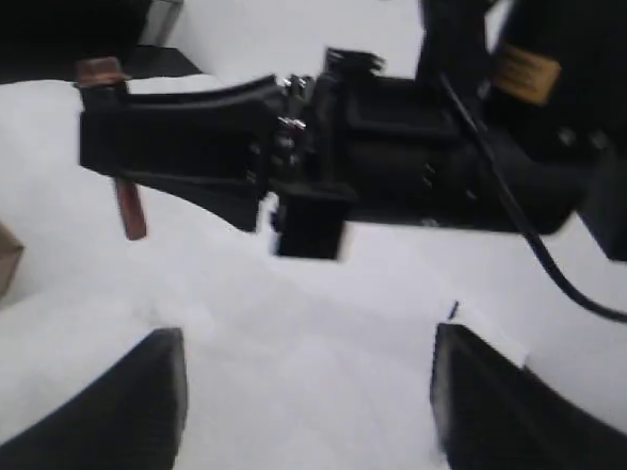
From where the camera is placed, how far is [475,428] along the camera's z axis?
96 millimetres

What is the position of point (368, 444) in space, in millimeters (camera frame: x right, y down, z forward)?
(44, 169, 435)

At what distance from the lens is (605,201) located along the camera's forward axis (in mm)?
214

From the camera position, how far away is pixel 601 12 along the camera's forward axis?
7.00 inches

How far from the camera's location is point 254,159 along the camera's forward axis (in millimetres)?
211

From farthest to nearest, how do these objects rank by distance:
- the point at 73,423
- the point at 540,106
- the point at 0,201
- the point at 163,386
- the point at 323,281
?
the point at 323,281 > the point at 0,201 > the point at 540,106 > the point at 163,386 > the point at 73,423

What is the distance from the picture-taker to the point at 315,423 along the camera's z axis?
419mm

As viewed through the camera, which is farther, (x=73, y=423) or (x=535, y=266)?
(x=535, y=266)

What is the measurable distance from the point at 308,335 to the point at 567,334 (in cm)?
37.8

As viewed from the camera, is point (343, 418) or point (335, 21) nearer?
point (343, 418)

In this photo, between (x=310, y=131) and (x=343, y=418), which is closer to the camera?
(x=310, y=131)

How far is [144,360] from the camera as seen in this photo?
0.098 metres

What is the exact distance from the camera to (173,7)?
0.710 metres

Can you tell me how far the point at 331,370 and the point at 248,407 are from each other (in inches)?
3.92

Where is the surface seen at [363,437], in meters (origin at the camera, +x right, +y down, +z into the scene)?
(0.040, 0.164, 0.437)

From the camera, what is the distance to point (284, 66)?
0.688 metres

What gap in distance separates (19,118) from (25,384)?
0.877ft

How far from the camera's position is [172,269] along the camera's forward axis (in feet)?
1.474

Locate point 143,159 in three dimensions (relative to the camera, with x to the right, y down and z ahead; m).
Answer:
(-0.068, -0.030, 0.210)

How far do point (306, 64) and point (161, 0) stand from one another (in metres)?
0.211

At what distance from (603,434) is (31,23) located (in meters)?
0.650

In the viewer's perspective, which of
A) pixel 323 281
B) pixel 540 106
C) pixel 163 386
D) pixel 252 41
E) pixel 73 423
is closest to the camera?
pixel 73 423
